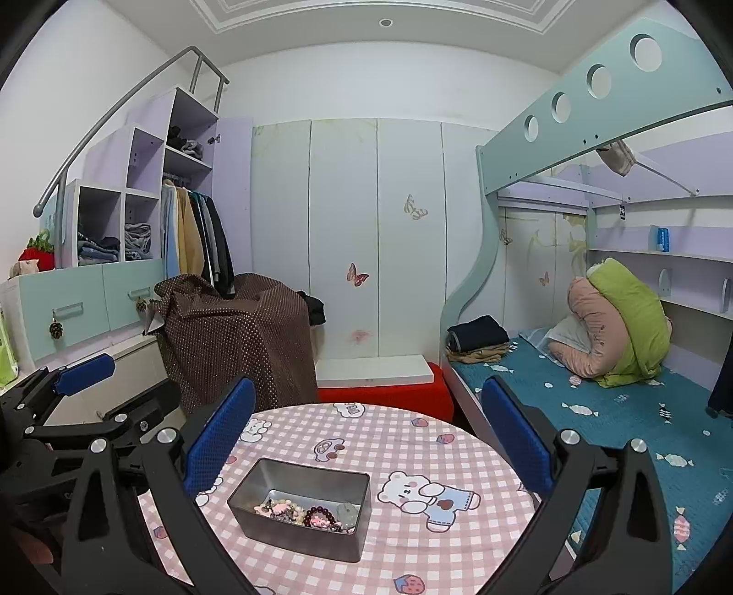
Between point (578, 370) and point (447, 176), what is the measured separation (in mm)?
1288

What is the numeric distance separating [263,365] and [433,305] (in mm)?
1070

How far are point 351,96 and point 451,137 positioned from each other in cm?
67.3

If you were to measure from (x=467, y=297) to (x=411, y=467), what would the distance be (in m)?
1.370

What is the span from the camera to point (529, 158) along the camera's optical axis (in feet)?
3.133

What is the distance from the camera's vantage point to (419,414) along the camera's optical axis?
1.691ft

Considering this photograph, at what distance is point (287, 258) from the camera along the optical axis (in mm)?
1597

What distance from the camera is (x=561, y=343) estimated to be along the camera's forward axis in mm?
1232

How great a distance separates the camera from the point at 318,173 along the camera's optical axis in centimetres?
152.2

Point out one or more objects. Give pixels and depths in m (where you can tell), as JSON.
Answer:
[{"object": "tin", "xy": [300, 532], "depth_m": 0.202}, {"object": "teal sheet", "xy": [619, 411]}]

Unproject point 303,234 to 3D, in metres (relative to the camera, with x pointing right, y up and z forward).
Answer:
(-0.361, 0.365, 1.577)

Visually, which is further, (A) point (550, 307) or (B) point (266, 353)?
(A) point (550, 307)

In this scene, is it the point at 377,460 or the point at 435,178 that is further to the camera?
the point at 435,178

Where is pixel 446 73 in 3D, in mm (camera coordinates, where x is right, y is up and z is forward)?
(545, 1522, 1406)

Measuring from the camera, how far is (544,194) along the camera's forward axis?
147.1cm

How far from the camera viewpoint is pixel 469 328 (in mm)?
1466

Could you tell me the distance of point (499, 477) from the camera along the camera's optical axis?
12.36 inches

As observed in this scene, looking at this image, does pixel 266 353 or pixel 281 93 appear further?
pixel 281 93
